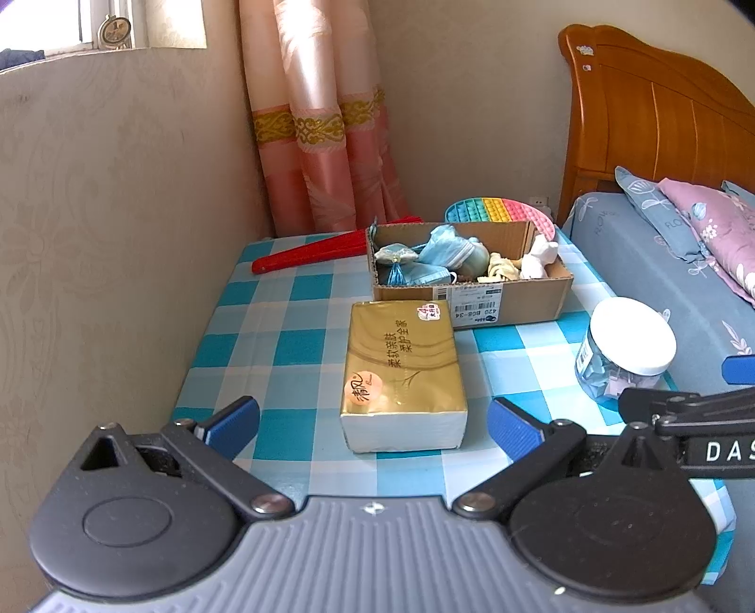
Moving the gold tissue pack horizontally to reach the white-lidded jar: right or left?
Right

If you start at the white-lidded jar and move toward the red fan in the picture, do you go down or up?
Up

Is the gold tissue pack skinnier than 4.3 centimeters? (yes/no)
No

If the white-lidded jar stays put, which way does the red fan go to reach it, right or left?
Right

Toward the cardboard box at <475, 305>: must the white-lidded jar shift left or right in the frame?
Left

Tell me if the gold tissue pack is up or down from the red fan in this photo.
Down

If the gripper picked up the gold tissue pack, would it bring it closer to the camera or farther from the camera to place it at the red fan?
Farther

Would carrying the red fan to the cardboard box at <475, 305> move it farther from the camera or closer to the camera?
Closer

